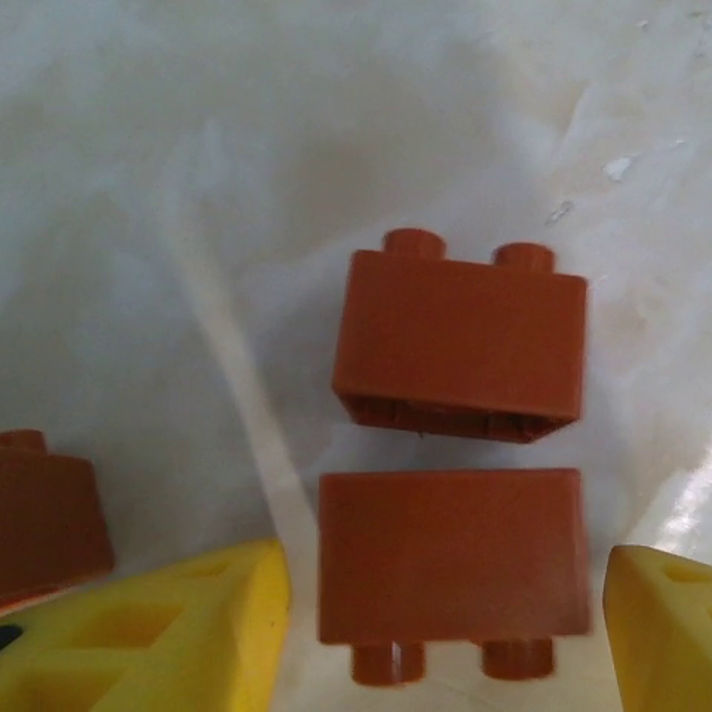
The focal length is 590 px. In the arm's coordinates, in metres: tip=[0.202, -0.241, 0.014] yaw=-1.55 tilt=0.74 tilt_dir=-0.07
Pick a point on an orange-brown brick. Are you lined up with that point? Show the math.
Orange-brown brick: at (451, 556)
Where the gripper would land if lowered straight down: (446, 573)
Error right in the picture ≈ -0.002 m
Error up in the picture ≈ 0.004 m
Picture right, in the arm's axes = (cos(yaw), sin(yaw)) = (cos(-1.55), sin(-1.55)) = (0.021, -1.000)
Picture up, in the arm's axes = (-sin(yaw), cos(yaw)) = (1.000, 0.021)
Move = error right × picture right + error up × picture up = -0.002 × (0.021, -1.000) + 0.004 × (1.000, 0.021) = (0.004, 0.002) m
New position = tip + move = (0.202, -0.241) + (0.004, 0.002) = (0.206, -0.239) m
Distance to move = √(0.004² + 0.002²) = 0.004 m
Lined up (within 0.02 m)? 0.004 < 0.02, so yes
